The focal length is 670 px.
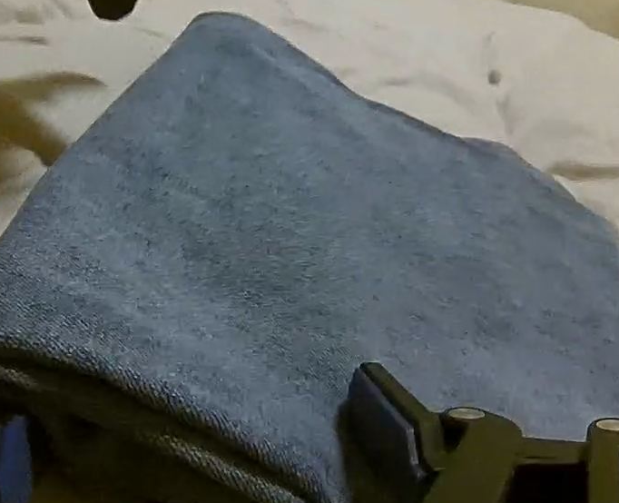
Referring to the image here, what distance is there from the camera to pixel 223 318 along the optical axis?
13.3 centimetres

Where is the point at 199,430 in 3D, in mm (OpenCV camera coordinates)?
(-18, 29, 108)

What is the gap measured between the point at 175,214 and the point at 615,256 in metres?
0.182

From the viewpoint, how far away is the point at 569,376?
0.182 m

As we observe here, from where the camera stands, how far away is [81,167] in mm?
143

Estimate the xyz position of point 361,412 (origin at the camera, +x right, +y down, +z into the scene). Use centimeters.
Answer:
(1.0, 3.0, 12.6)

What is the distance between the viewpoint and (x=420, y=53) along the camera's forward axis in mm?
646

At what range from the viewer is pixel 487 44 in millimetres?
815

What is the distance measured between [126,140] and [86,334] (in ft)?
0.218

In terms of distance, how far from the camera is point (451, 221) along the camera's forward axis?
214 mm

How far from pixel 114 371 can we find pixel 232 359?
26 millimetres

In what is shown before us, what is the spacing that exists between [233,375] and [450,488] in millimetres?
52

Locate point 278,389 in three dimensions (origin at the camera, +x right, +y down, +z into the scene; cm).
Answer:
(-0.5, 2.6, 12.5)

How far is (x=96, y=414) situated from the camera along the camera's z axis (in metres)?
0.103

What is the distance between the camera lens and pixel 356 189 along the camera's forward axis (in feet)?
0.649

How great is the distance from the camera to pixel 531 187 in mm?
263
